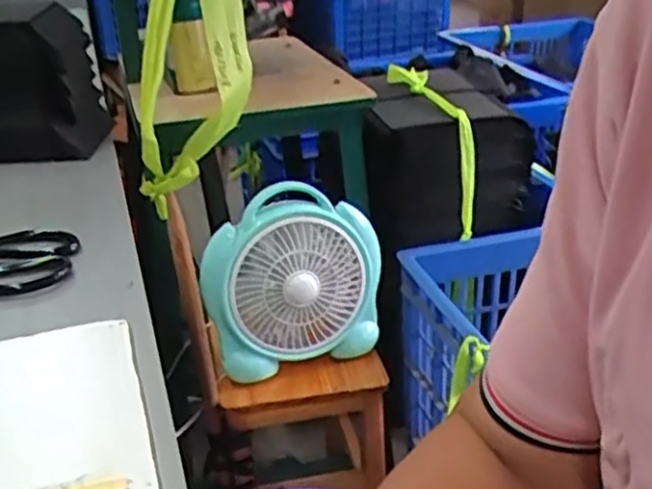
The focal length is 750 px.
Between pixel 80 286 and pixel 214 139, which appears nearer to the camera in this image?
pixel 80 286

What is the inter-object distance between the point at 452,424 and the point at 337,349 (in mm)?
636

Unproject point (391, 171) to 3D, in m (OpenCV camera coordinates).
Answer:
(0.106, -0.118, 1.222)

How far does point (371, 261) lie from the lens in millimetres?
1019

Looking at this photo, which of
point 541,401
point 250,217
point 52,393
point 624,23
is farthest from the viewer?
point 250,217

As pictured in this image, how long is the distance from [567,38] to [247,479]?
2.22 m

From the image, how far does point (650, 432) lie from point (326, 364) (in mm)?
755

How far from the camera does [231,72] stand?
0.98 metres

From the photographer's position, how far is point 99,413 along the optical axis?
599mm

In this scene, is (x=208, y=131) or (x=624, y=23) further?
(x=208, y=131)

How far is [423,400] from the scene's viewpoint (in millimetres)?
1214

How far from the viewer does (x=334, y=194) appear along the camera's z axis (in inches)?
72.26

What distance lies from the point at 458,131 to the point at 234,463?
647 millimetres

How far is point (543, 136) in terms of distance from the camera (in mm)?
1819

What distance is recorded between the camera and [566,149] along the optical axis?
31.4 centimetres

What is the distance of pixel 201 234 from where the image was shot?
1700mm

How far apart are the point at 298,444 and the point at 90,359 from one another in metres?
0.88

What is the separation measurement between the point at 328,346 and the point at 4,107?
49.5cm

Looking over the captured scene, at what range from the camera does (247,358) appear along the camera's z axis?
982mm

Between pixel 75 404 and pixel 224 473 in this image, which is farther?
pixel 224 473

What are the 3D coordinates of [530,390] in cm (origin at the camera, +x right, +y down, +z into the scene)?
(9.3, 6.7, 34.6)

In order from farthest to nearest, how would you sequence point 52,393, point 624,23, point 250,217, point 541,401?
point 250,217
point 52,393
point 541,401
point 624,23

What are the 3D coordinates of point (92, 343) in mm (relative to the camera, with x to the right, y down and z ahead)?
(-175, 74, 567)
